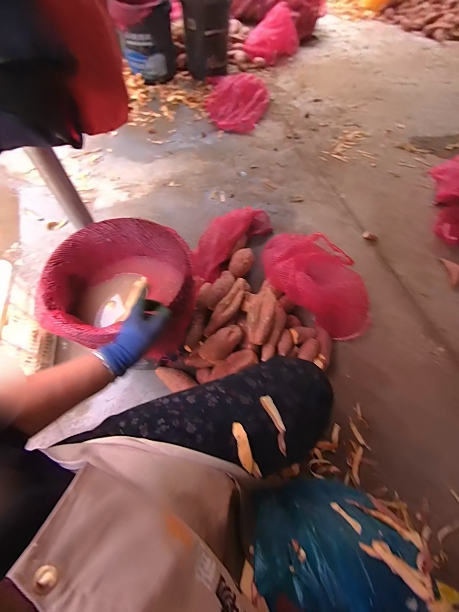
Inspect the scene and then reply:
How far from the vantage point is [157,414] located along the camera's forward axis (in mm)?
409

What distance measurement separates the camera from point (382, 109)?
59.24 inches

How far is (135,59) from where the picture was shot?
4.984 feet

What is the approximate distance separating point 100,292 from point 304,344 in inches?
25.46

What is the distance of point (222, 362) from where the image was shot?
2.507 feet

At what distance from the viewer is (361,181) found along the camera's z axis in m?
1.267

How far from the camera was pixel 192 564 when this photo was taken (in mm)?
220

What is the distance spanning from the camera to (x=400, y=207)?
119.1 cm

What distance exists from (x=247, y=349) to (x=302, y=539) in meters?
0.456

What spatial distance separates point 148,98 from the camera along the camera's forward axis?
1.600m

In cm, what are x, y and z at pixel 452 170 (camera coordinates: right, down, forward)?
(93.9, -56.8, 111.8)

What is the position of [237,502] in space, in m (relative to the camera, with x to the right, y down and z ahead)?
(0.011, 0.273, 0.369)

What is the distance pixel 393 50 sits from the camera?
175.2cm

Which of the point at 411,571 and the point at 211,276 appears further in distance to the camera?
the point at 211,276

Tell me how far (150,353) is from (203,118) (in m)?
1.452

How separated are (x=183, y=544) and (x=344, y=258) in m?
0.871

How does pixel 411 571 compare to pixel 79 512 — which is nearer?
pixel 79 512

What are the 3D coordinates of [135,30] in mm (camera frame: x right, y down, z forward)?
(-509, -1501, 1447)

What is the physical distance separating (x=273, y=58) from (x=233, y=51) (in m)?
0.262

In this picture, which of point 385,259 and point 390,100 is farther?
point 390,100

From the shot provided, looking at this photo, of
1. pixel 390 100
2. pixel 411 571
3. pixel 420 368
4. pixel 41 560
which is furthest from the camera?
pixel 390 100

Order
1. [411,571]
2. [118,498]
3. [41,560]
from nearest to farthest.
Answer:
[41,560] < [118,498] < [411,571]

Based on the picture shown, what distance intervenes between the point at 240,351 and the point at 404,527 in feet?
1.585
